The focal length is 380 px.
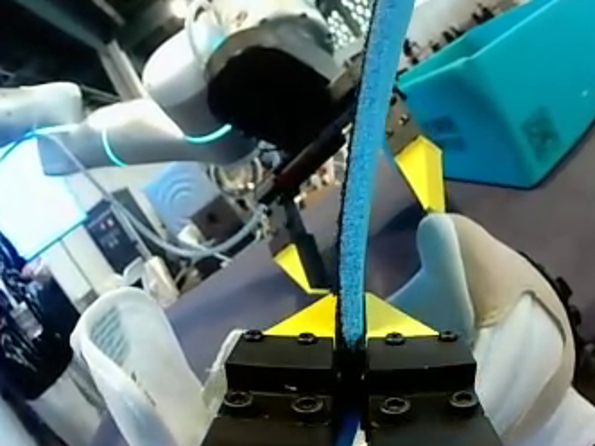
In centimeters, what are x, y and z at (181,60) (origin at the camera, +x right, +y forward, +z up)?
(-12.4, 34.9, 16.1)

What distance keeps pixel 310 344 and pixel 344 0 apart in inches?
317.25

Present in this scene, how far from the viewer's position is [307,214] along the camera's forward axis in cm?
81.7

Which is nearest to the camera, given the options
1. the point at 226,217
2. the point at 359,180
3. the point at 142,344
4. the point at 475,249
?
the point at 359,180

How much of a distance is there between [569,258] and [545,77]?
0.632 ft

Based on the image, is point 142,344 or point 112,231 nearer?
point 142,344

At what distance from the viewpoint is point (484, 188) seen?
38.0 centimetres

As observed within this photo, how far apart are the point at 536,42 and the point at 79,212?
84.82 inches

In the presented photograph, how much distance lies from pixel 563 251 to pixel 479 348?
0.569 ft

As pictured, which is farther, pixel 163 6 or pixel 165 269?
pixel 163 6

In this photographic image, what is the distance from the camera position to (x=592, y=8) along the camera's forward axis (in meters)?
0.282

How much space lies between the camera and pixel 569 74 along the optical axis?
29.1 centimetres

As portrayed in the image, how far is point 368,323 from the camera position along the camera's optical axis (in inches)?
3.90

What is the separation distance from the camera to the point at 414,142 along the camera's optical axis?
25.4 cm

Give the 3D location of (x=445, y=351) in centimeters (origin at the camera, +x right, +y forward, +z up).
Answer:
(3.3, 8.0, -3.1)

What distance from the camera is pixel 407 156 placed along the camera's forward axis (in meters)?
0.256

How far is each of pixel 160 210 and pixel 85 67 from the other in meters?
4.609

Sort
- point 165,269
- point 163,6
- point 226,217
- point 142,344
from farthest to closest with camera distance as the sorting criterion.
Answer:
point 163,6 → point 165,269 → point 226,217 → point 142,344

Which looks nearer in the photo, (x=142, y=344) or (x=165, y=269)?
(x=142, y=344)

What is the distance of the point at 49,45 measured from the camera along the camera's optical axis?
15.121 ft

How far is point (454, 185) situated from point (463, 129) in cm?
10.3

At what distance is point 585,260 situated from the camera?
19.6 cm

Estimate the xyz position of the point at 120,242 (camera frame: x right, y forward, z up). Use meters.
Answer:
(-2.111, 4.178, -0.303)
